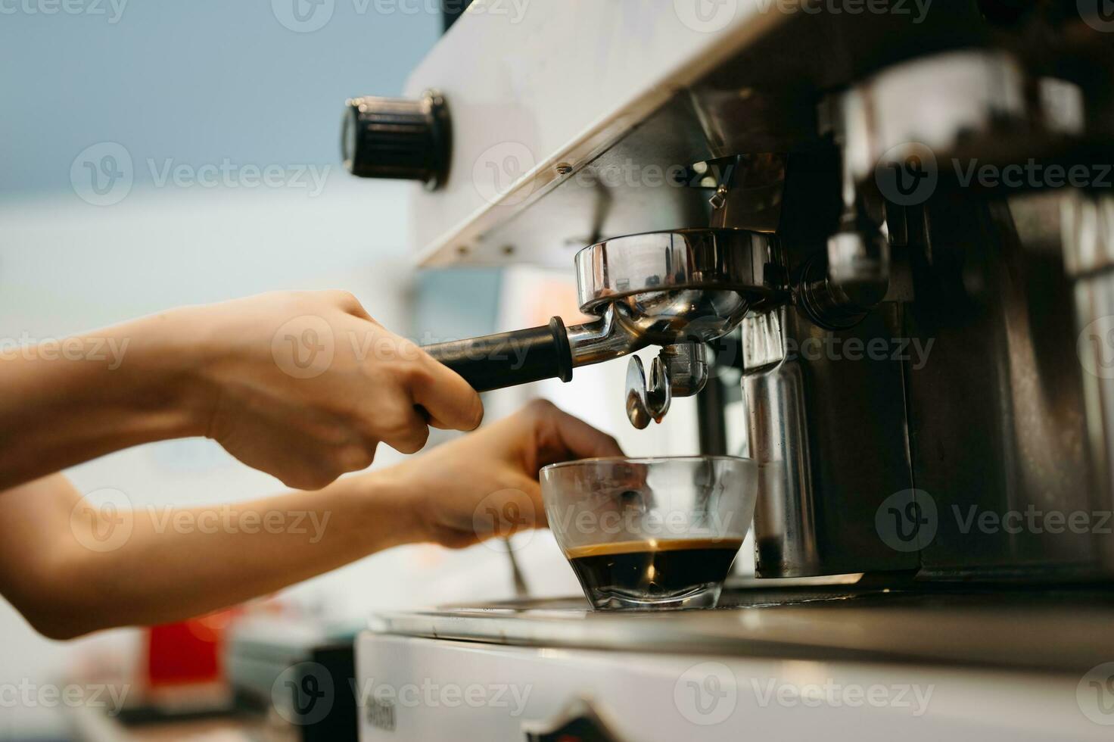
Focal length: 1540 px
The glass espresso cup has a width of 8 centimeters.
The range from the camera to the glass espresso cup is 62 centimeters.
